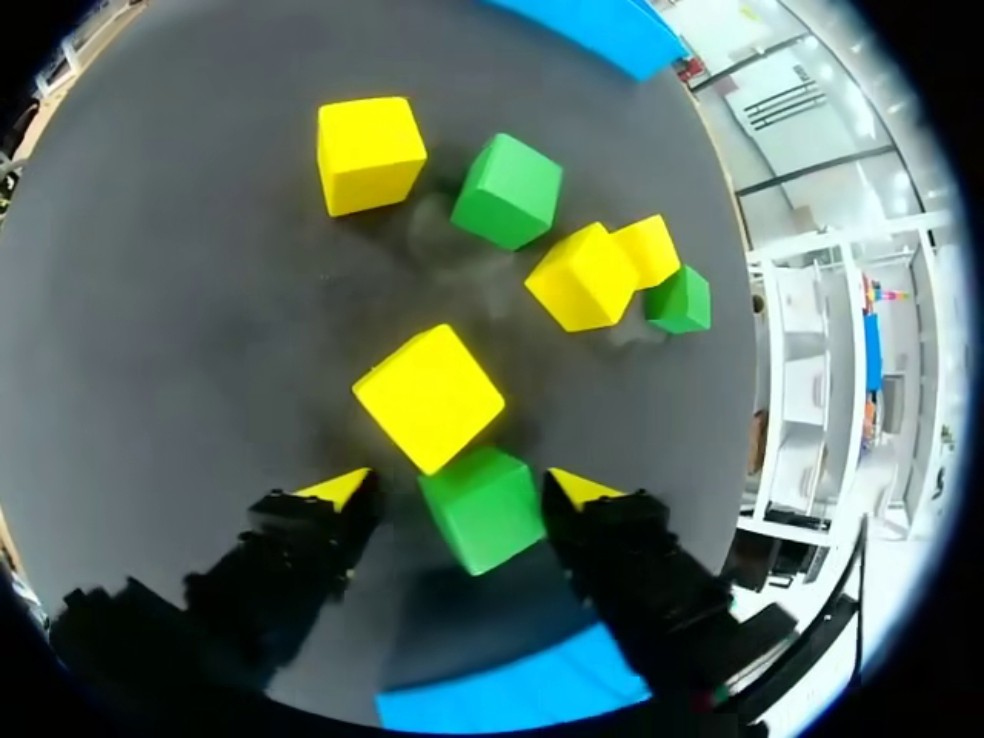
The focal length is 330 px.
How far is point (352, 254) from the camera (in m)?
0.102
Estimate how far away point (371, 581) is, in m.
0.097
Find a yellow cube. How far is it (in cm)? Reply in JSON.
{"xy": [432, 398], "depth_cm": 8.0}
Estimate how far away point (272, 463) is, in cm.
8.8
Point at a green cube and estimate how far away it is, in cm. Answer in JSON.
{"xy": [508, 200], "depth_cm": 9.6}
